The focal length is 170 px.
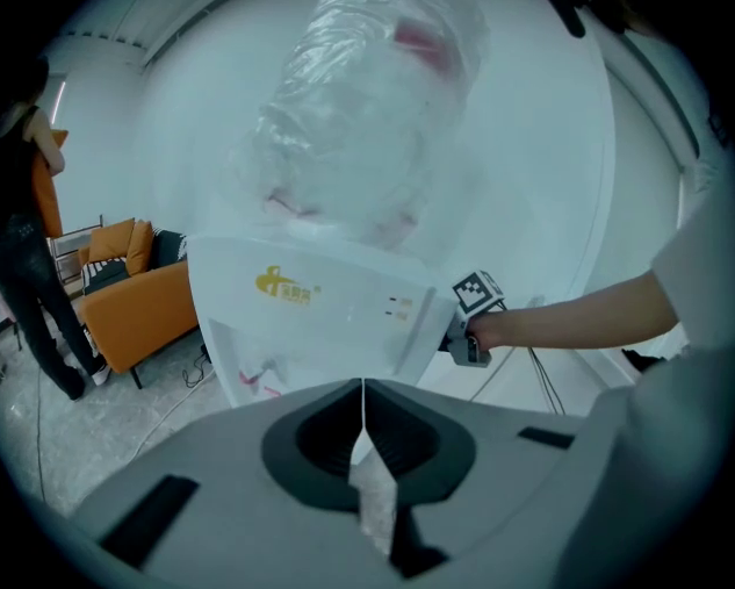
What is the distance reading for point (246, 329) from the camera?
0.773 ft

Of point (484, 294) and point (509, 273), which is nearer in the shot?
point (484, 294)

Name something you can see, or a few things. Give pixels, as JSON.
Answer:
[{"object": "orange sofa", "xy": [135, 299]}, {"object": "clear bottle", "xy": [354, 113]}]

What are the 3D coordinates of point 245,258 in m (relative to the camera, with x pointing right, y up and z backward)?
(-0.159, 0.047, -0.198)

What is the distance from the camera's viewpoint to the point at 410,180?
475 millimetres

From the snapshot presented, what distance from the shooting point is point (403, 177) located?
47.5 centimetres

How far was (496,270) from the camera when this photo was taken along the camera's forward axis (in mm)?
506

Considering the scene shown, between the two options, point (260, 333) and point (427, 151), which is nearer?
point (260, 333)

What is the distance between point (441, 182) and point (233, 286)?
22.90 inches

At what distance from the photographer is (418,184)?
0.473 meters

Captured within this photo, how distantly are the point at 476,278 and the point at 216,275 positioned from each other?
1.343ft

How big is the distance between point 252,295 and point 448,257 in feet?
1.764

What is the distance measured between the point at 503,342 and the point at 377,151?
1.978ft

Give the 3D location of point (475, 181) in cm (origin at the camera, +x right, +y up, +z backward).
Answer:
(32.9, 34.2, -43.1)

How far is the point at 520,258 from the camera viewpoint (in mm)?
474

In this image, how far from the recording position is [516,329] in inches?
9.42

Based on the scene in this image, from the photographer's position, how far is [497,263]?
498mm

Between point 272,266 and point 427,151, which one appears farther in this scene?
point 427,151
